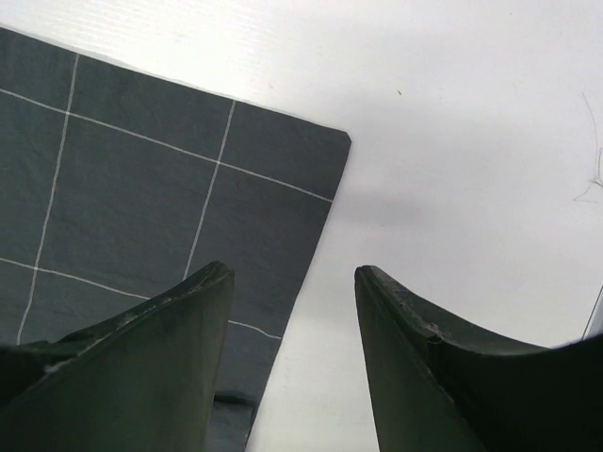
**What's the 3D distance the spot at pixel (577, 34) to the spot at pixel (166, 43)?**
24.3cm.

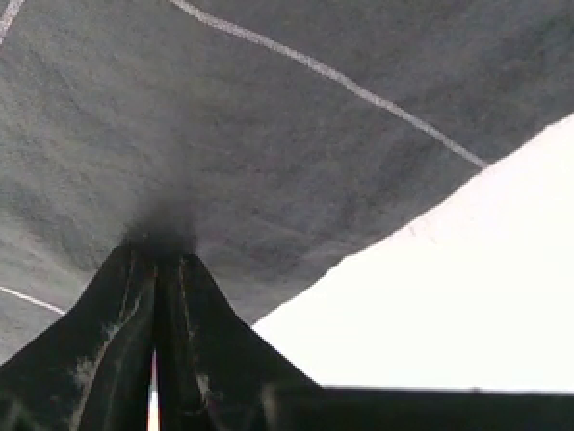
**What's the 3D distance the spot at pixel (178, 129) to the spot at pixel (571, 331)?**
11.3cm.

